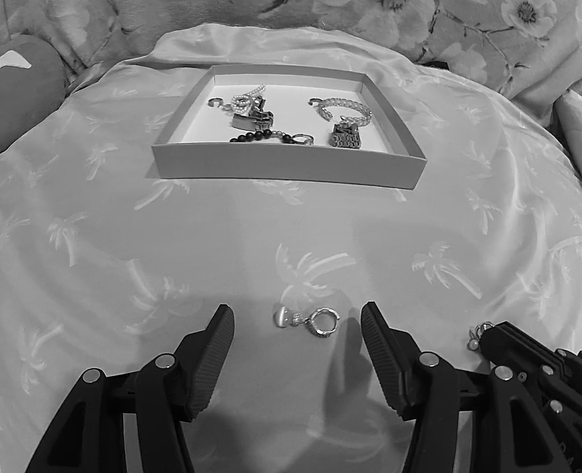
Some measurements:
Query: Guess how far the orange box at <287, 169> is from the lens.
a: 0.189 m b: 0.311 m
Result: a: 0.189 m
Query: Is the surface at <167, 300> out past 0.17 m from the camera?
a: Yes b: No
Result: b: No
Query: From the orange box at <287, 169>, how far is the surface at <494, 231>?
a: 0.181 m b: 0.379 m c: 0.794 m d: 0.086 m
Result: a: 0.181 m
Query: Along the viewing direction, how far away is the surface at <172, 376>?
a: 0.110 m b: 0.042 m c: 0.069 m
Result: c: 0.069 m
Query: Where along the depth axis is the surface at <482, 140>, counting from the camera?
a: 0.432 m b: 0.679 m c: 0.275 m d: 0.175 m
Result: c: 0.275 m
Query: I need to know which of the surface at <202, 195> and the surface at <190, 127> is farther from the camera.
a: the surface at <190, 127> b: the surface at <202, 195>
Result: a: the surface at <190, 127>
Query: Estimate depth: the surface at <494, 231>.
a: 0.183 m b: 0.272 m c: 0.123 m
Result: a: 0.183 m
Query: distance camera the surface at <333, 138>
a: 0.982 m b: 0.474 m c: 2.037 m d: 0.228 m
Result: d: 0.228 m
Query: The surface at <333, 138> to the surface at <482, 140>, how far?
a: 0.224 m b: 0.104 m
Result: a: 0.224 m
